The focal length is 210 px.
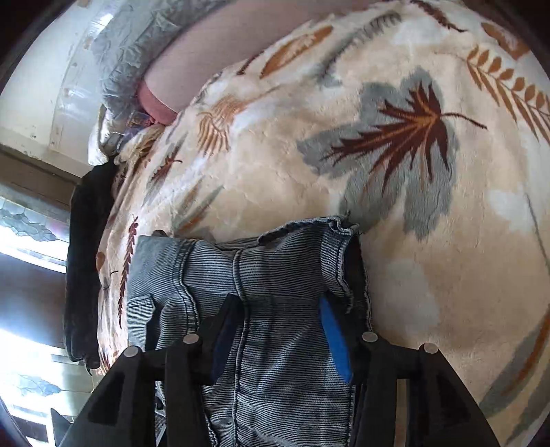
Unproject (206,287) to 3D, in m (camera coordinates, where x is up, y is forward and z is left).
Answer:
(-0.028, 0.128, 0.046)

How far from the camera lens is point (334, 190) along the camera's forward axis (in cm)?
14.2

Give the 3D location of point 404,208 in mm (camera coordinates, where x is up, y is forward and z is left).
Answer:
(21, 113, -77)

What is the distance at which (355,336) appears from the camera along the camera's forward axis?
7.8 centimetres

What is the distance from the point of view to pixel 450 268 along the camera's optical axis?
0.288 feet

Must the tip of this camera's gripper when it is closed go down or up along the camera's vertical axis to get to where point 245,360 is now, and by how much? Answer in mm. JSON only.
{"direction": "down", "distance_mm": 34}

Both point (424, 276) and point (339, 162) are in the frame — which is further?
point (339, 162)

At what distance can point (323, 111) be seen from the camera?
0.545 feet

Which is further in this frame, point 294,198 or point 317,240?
point 294,198

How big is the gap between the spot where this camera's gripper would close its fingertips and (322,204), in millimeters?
71

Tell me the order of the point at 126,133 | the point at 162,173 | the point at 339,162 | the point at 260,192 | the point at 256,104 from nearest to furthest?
the point at 339,162 < the point at 260,192 < the point at 256,104 < the point at 162,173 < the point at 126,133

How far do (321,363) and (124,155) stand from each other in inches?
30.60

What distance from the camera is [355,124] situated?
148 mm

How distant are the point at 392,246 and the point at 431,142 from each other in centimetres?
8.5

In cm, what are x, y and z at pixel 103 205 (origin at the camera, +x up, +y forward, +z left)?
(12.6, 52.0, 58.7)

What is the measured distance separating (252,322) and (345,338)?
0.061 meters

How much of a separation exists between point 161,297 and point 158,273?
0.062 feet

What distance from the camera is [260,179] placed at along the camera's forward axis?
17.7 centimetres

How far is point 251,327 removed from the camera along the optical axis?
11.9cm

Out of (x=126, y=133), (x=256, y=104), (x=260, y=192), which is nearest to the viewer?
(x=260, y=192)

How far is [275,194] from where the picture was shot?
0.545ft

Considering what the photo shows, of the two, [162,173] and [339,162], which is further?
[162,173]

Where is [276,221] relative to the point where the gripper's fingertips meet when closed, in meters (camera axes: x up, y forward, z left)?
(0.052, 0.033, 0.003)

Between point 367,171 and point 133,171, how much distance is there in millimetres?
575

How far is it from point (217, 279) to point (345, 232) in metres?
0.079

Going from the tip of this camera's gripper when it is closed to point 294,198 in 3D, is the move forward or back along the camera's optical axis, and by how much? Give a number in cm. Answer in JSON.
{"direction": "forward", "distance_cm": 2.7}

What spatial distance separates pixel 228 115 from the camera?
0.835 ft
